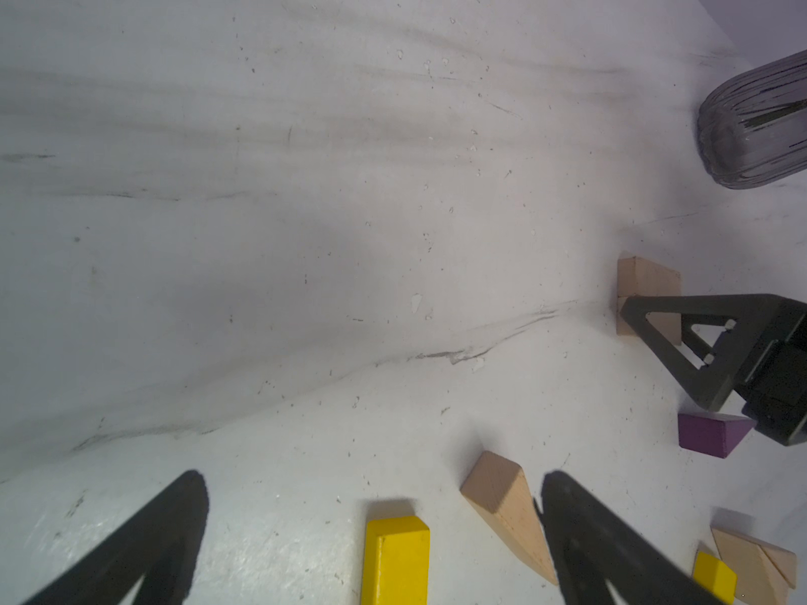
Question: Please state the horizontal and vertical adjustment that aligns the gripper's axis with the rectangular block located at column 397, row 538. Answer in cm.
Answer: 0.9 cm right, 8.0 cm down

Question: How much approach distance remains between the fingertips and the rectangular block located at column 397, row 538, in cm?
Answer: about 3.4 cm

